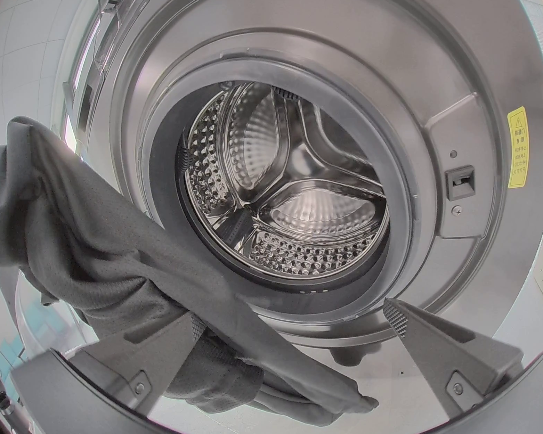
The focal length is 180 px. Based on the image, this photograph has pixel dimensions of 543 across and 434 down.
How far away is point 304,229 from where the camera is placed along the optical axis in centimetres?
49.4

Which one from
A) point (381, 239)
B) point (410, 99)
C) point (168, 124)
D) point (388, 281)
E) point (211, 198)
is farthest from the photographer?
point (211, 198)

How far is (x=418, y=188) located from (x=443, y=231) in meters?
0.047

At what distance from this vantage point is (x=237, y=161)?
0.499m

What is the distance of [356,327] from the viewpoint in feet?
0.678

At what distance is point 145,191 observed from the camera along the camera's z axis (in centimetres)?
22.1

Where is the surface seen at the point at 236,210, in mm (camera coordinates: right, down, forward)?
(-104, -18, 541)

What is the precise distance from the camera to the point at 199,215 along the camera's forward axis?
32.3 centimetres

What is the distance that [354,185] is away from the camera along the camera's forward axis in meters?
0.394

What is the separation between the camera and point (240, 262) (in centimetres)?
33.5

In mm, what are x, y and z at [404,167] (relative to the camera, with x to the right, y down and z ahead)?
(83, -31, 93)

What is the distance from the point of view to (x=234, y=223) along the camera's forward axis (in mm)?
481

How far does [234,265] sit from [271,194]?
0.245 metres

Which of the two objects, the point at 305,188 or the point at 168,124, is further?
the point at 305,188

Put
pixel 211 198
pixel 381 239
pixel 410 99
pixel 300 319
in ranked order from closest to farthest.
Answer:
pixel 410 99
pixel 381 239
pixel 300 319
pixel 211 198

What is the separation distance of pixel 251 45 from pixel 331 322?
295mm

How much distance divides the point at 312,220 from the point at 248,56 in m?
0.425

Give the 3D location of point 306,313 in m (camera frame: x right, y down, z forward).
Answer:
(0.046, 0.135, 0.232)

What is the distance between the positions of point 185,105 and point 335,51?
13.9 centimetres

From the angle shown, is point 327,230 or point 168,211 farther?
point 327,230

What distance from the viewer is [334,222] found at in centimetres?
45.9

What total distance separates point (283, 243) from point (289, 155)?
0.800ft

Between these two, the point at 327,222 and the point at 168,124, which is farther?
the point at 327,222
